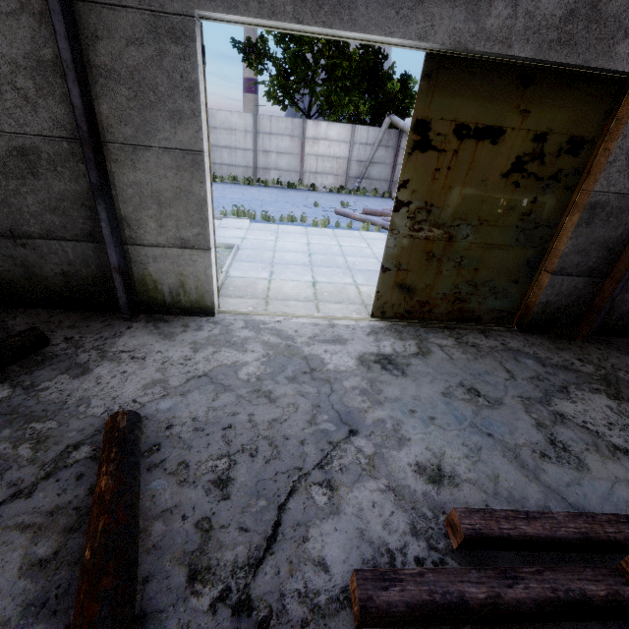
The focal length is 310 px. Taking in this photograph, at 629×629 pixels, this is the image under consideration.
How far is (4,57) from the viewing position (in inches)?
139

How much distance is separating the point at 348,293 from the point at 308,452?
4.23 meters

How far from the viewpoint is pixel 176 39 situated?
3551 mm

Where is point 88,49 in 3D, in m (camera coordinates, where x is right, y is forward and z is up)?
(-2.55, 3.55, 2.99)

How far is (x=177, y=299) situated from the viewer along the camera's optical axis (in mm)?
5137

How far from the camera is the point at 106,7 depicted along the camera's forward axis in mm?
3387

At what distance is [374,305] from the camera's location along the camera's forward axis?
223 inches

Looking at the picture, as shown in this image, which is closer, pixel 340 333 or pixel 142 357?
pixel 142 357

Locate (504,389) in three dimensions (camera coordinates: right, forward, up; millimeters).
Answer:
(2667, 4410, -1054)

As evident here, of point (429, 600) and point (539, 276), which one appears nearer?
point (429, 600)

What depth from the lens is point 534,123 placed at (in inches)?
172

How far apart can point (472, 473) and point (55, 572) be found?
11.7 ft

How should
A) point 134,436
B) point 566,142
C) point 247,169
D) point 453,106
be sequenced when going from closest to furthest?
point 134,436 → point 453,106 → point 566,142 → point 247,169

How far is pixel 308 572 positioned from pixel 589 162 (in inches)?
249

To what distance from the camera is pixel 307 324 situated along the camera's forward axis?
543 centimetres

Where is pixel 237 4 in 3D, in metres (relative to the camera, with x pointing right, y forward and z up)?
(-0.84, 3.44, 3.39)

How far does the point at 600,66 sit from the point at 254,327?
5768mm

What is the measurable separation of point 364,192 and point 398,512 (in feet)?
63.8

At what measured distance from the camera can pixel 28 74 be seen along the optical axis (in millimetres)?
3621

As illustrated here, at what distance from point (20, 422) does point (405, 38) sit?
5963 mm

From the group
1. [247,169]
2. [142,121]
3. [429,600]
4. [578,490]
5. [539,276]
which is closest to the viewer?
[429,600]

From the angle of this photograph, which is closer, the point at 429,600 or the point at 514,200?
the point at 429,600

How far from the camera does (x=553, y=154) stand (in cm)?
459
